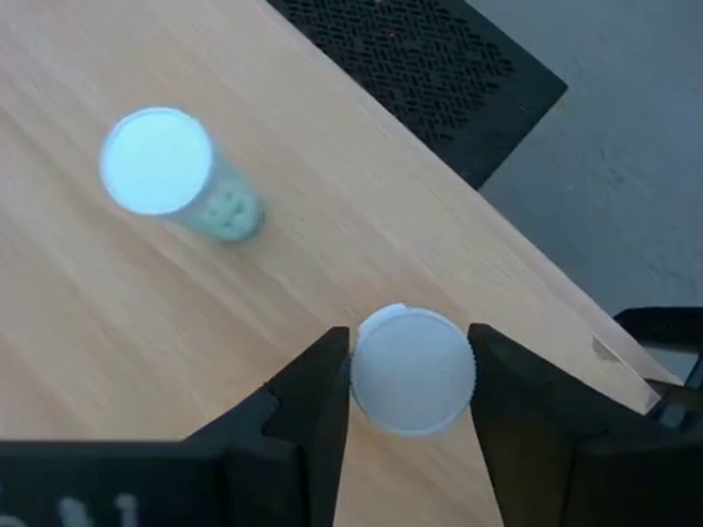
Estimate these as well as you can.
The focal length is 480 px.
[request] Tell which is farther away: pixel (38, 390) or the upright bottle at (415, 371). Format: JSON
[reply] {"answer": "pixel (38, 390)"}
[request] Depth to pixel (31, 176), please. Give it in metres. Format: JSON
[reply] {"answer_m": 0.176}
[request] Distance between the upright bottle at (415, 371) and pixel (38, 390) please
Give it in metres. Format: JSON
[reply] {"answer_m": 0.143}
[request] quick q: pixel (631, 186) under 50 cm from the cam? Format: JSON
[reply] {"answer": false}
